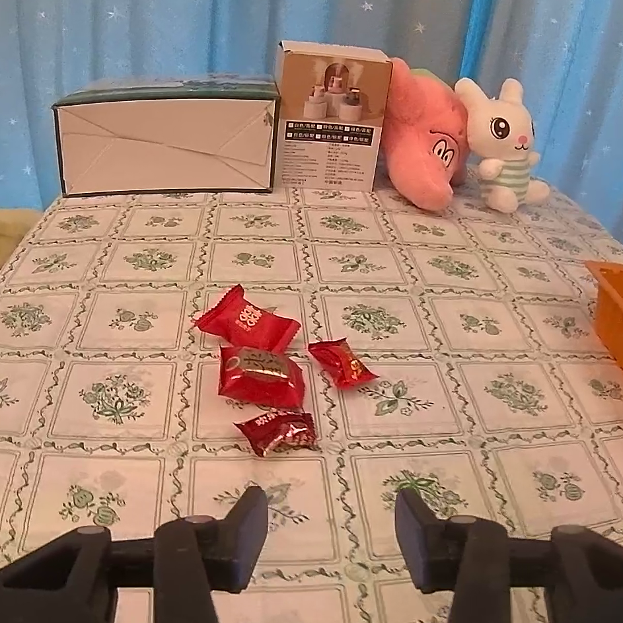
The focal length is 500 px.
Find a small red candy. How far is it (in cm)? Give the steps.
Pixel: (234, 319)
Edge pixels: (215, 304), (285, 349)
Apparent span = sqrt((285 - 215)^2 + (349 - 304)^2) = 83 px
Physical span: about 6.4 cm
Depth = focal length * physical span / apparent span = 500 * 6.4 / 83 = 38.6 cm
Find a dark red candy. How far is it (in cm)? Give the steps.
Pixel: (256, 376)
Edge pixels: (257, 404), (266, 350)
Apparent span = sqrt((266 - 257)^2 + (404 - 350)^2) = 55 px
Physical span: about 3.7 cm
Depth = focal length * physical span / apparent span = 500 * 3.7 / 55 = 33.6 cm
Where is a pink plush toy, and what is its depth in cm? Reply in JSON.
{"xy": [425, 123], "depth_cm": 59.3}
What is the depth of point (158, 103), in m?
0.49
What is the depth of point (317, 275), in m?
0.46
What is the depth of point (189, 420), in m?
0.33
